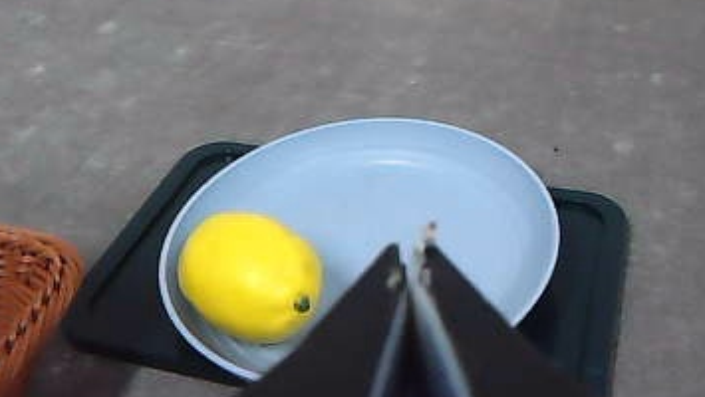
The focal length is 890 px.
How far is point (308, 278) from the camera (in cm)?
40.4
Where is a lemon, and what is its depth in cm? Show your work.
Location: (251, 274)
Opposite edges: (223, 330), (277, 222)
Apparent size = √((277 − 223)² + (330 − 222)²) = 121 px
Real size ≈ 5.3 cm
Depth = focal length × real size ÷ apparent size = 890 × 5.3 ÷ 121 = 39.0 cm
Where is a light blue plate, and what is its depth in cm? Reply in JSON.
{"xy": [358, 187], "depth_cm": 51.0}
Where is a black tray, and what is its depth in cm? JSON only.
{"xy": [120, 320], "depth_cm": 44.3}
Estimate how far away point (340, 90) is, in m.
0.619
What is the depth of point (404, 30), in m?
0.685
